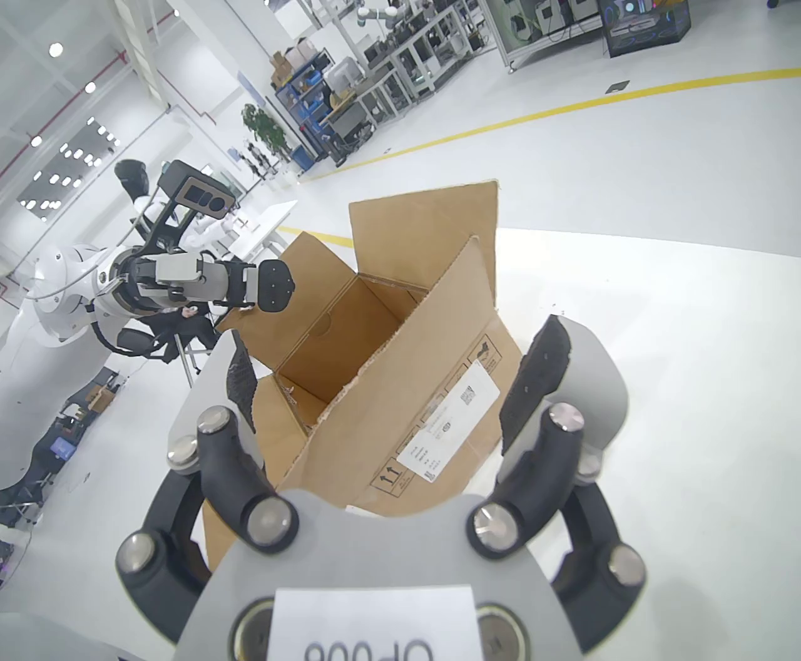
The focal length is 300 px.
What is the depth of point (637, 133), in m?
1.370
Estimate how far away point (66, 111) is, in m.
4.375
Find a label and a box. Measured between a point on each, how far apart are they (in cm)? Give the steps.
Label: pixel (427, 455), depth ≈ 30.7 cm
Box: pixel (423, 278), depth ≈ 38.1 cm
Difference in the image plane ≈ 19.2 cm
Depth difference = 38.1 - 30.7 = 7.4 cm
Straight-line distance = √(difference in the image plane² + depth difference²) = √(19.2² + 7.4²) = 20.6 cm
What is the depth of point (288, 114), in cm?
498.6
